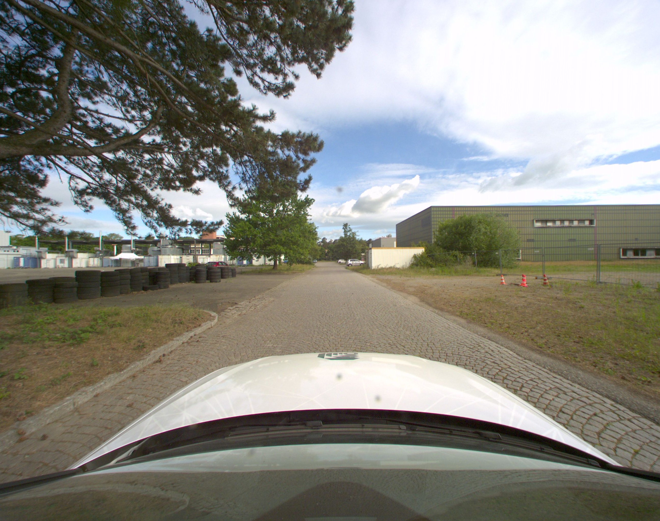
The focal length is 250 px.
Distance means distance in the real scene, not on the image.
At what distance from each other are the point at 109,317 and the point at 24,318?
1.13 m

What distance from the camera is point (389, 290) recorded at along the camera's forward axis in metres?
11.8

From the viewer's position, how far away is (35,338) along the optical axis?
373 cm

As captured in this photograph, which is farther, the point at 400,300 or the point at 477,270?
the point at 477,270

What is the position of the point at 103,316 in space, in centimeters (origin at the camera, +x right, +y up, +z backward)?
(-473, -117, -505)

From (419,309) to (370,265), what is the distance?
22.1 meters

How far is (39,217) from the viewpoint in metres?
6.28

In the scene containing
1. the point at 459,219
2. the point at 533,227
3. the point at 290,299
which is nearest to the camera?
the point at 290,299

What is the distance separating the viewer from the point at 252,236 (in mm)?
24960

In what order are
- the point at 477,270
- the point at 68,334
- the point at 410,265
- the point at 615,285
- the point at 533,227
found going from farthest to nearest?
the point at 533,227 > the point at 410,265 > the point at 477,270 > the point at 615,285 > the point at 68,334

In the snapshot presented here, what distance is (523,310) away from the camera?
698 centimetres

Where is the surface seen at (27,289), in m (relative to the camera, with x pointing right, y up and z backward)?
(-9.91, -0.97, -7.96)

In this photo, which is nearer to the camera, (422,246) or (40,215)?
(40,215)

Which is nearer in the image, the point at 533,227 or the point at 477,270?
the point at 477,270

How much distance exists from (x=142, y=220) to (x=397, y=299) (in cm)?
946

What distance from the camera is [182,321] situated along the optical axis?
18.0 feet

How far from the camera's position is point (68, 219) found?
22.9 ft

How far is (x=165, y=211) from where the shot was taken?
9617 mm

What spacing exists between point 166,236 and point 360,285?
9706 mm

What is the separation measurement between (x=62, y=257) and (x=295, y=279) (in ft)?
269

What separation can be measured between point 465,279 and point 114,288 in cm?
1930

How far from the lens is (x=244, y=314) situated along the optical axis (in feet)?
23.9

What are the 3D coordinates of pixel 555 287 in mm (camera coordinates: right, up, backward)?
(9951, -1253, -11139)
